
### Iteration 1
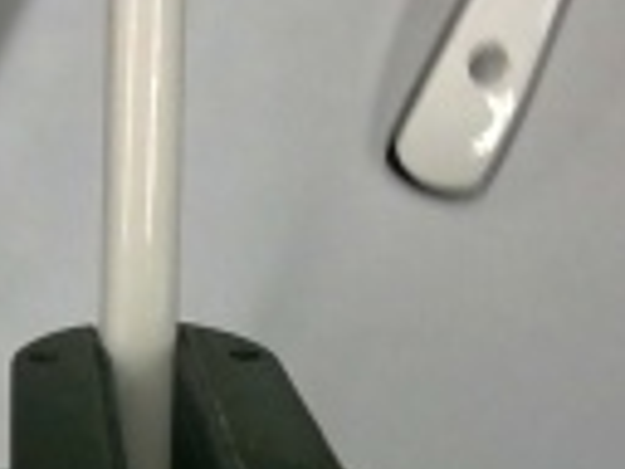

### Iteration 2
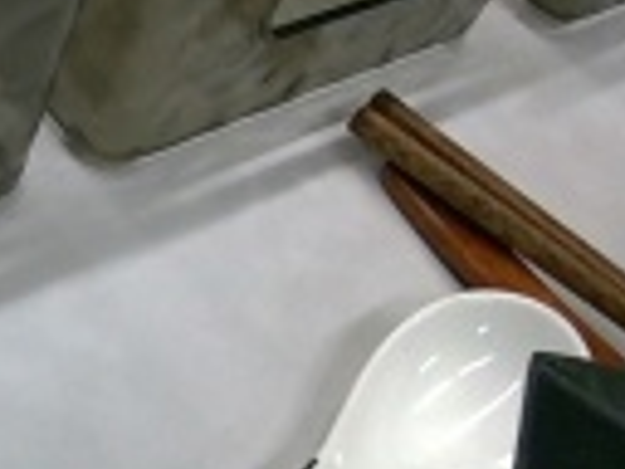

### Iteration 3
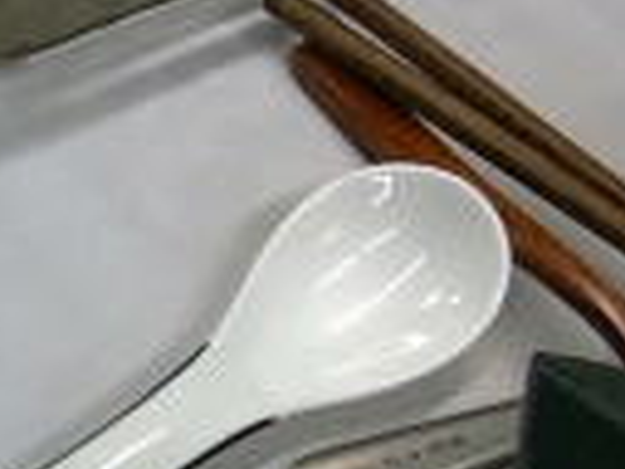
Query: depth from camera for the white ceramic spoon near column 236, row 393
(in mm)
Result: Maybe 188 mm.
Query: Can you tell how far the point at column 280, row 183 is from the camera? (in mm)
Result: Somewhere near 245 mm.
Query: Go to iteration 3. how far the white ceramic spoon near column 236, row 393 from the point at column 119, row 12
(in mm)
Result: It comes to 108 mm.
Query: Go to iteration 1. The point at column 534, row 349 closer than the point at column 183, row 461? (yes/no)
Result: No
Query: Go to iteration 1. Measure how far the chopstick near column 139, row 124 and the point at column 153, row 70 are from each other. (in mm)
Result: Looks like 4 mm.
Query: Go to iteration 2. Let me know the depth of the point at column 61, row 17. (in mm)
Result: Approximately 191 mm.
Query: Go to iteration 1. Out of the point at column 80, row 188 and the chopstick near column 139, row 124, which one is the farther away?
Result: Farther: the point at column 80, row 188
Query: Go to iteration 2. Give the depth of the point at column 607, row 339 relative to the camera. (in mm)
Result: Around 281 mm.
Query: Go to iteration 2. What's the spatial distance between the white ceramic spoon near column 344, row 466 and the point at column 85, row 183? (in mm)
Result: approx 88 mm
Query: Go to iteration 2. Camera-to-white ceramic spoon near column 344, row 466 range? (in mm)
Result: 208 mm.
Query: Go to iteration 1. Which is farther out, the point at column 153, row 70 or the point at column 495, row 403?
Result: the point at column 495, row 403
